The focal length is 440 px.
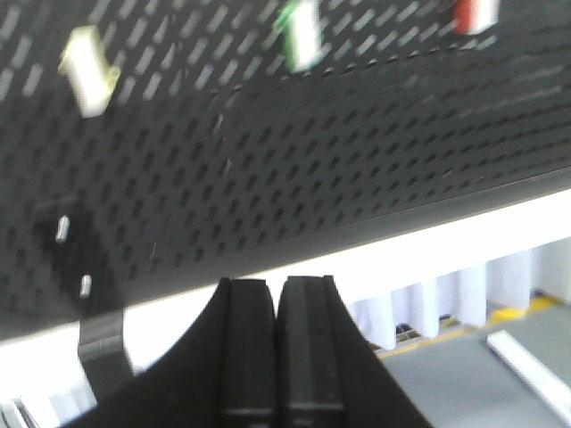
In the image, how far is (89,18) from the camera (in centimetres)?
25.0

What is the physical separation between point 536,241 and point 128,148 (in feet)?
1.094

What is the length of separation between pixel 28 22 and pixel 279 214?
7.73 inches

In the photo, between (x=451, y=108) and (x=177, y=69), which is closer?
(x=177, y=69)

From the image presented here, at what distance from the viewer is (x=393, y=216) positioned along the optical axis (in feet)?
1.163

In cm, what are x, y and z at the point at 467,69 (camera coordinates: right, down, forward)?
(13.9, -9.1, 32.2)

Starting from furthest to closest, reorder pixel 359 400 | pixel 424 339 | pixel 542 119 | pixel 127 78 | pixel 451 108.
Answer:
1. pixel 424 339
2. pixel 542 119
3. pixel 451 108
4. pixel 127 78
5. pixel 359 400

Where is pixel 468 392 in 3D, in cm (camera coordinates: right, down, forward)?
(52.5, 54.2, 120.7)

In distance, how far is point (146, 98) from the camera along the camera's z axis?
27.4 centimetres

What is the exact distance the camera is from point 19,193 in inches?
10.87

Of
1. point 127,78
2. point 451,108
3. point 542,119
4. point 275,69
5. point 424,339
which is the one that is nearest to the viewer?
point 127,78

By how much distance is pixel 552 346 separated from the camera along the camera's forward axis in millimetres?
1314

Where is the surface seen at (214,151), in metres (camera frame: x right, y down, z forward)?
(-0.042, -0.029, 0.297)

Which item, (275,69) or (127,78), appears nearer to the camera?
(127,78)

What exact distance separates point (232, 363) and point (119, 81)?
228 mm

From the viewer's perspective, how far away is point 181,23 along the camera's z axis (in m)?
0.264

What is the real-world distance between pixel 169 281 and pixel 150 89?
0.140 m

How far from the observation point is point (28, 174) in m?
0.273

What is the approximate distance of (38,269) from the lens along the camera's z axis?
11.69 inches

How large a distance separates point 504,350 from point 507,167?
3.800 feet

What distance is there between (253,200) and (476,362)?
49.11 inches

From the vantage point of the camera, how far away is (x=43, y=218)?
285mm

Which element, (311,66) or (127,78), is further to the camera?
(311,66)
